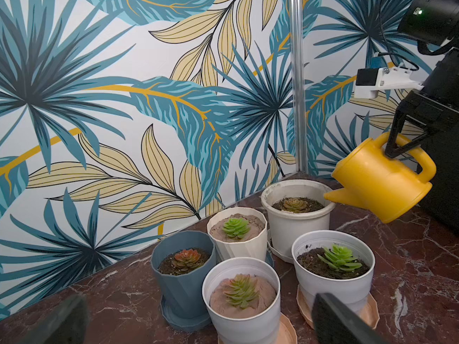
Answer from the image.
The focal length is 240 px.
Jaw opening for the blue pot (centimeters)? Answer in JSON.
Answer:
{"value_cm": 11.0}
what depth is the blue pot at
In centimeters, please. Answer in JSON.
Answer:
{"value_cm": 44.0}
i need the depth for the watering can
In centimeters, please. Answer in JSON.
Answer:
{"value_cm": 40.1}
